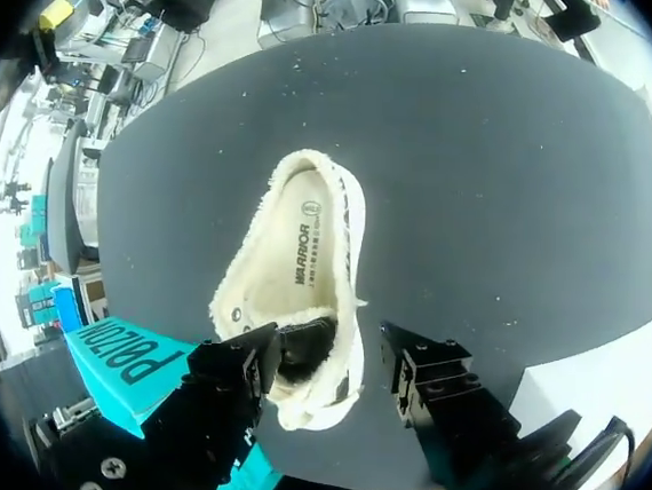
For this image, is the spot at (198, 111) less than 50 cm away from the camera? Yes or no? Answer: yes
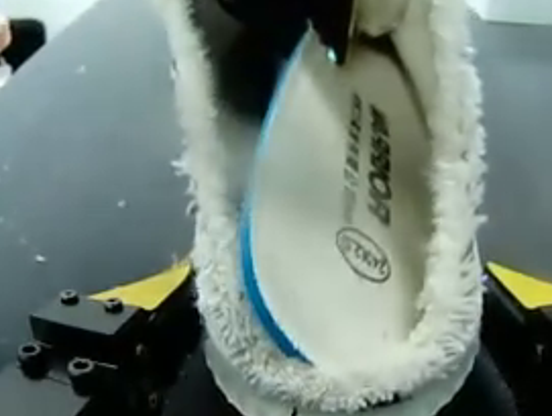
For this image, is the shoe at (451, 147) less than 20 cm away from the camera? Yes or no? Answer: yes
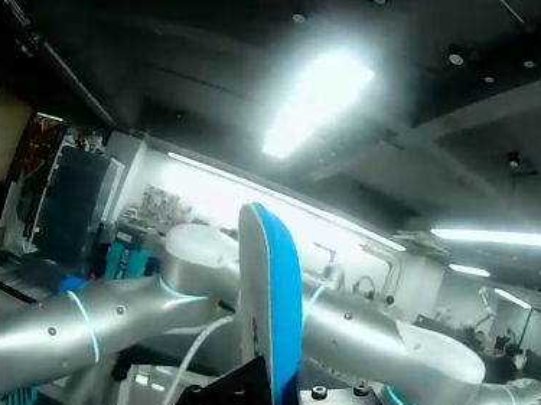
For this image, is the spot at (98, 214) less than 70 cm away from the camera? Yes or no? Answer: no
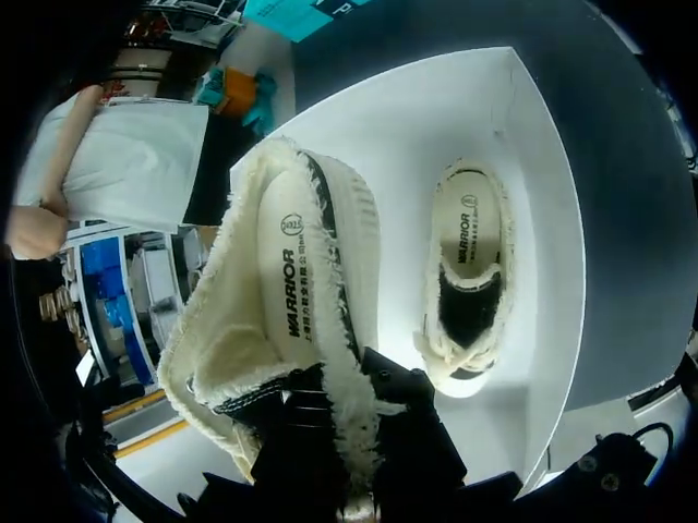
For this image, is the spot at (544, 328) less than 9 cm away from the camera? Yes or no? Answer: no
